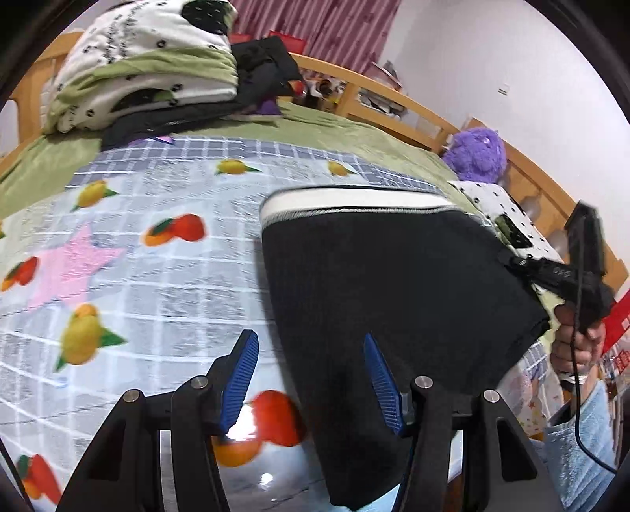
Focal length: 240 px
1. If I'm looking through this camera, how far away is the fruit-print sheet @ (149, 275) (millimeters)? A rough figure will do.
I'd say 209 millimetres.
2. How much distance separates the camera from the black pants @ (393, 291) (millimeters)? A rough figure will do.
About 204 millimetres.
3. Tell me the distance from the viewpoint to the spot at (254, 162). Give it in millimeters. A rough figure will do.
I'd say 413 millimetres.
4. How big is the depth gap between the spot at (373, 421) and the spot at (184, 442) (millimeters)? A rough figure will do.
Roughly 83 millimetres.
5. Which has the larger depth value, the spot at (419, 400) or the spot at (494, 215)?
That would be the spot at (494, 215).
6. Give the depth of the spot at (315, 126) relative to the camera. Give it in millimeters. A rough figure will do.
Close to 746 millimetres.
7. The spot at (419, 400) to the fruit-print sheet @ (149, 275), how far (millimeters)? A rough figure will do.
Roughly 250 millimetres.
